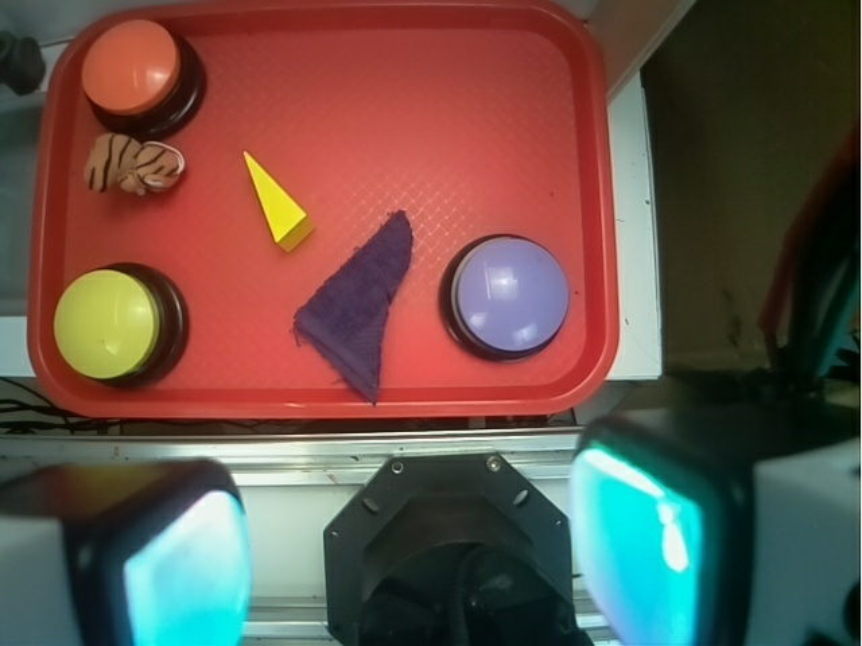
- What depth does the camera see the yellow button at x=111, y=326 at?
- roughly 27.0 centimetres
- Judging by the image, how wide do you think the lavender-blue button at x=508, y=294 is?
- roughly 7.6 centimetres
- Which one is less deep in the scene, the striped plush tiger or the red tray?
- the striped plush tiger
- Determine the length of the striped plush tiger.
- roughly 5.8 centimetres
